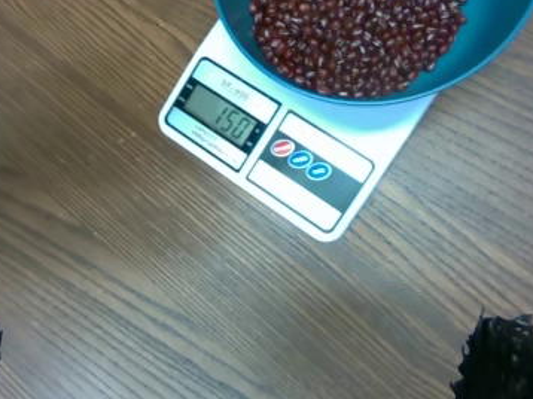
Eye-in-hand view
Query: Tell me how much farther the gripper must advance to line up with the bowl at (508, 3).
Result: Approximately 18.8 centimetres.
Query: By how much, and which way, is the bowl at (508, 3) off to the side of the gripper?
Result: From here, 13.9 centimetres right.
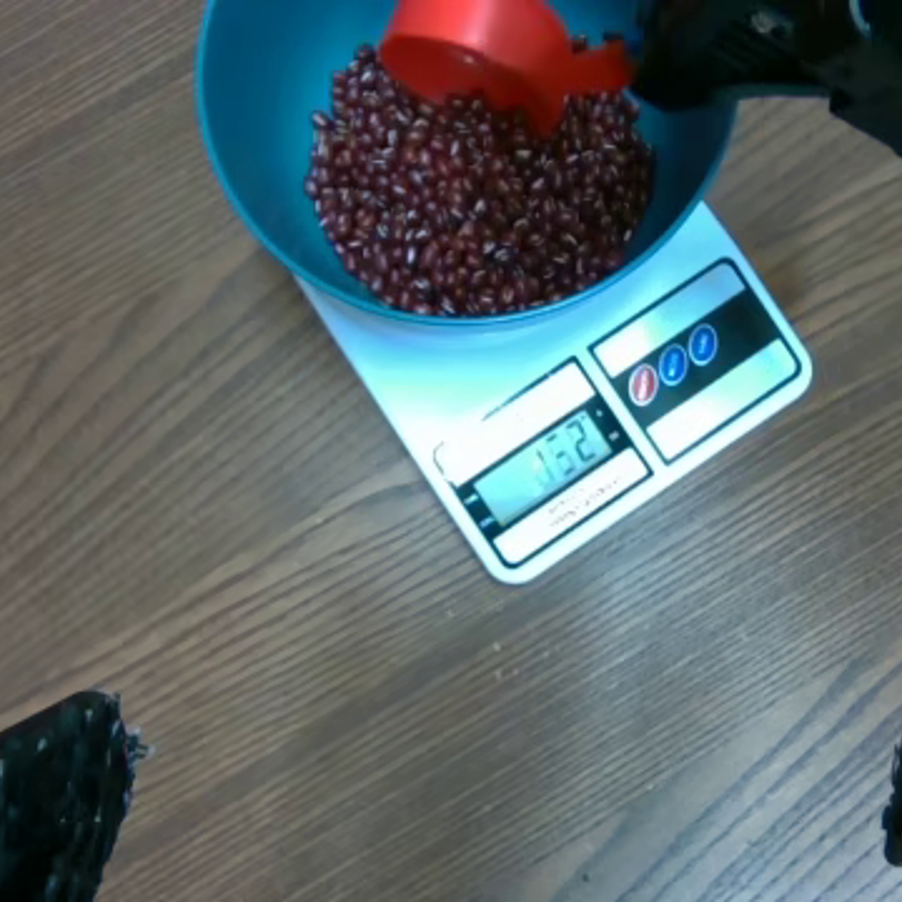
Query: Tell me how much farther the gripper must advance to line up with the white scale at (725, 377).
Result: Approximately 23.0 centimetres.
Query: By how much, and which way, is the white scale at (725, 377) off to the side of the gripper?
Result: From here, 7.8 centimetres right.
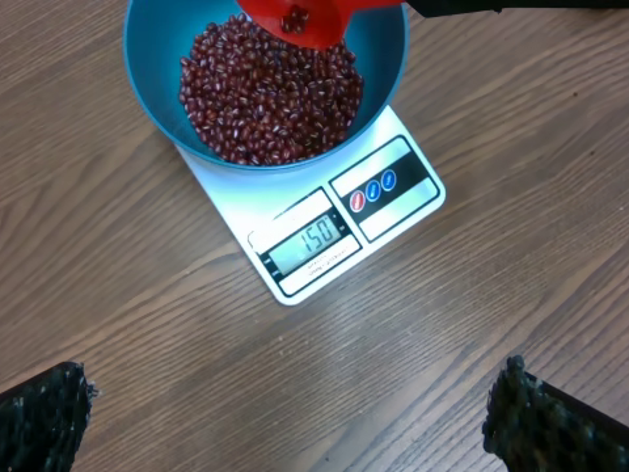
Query: Tell me how much farther the gripper must advance to line up with the scale at (243, 197).
Result: Approximately 22.4 centimetres.
Query: By how much, and which way, is the scale at (243, 197) off to the side of the gripper?
Result: From here, 3.9 centimetres left.
